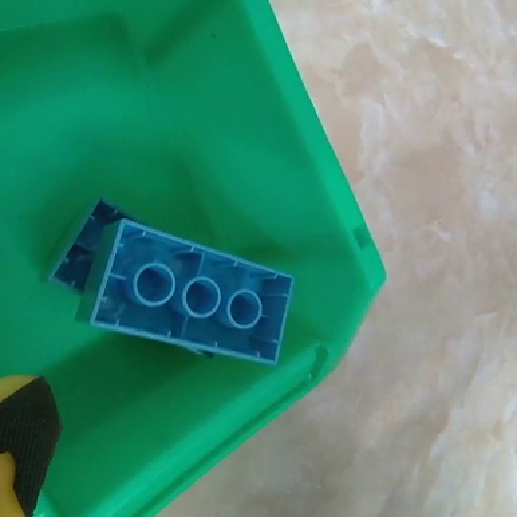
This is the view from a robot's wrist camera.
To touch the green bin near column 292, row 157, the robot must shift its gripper 0.01 metres left, 0.01 metres up and 0.09 metres forward.
